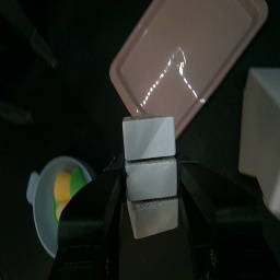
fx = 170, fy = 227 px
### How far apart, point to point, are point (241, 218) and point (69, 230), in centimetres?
5.7

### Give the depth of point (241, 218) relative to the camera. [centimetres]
5.8

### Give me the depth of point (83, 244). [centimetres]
5.7

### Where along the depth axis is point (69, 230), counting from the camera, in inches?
2.2

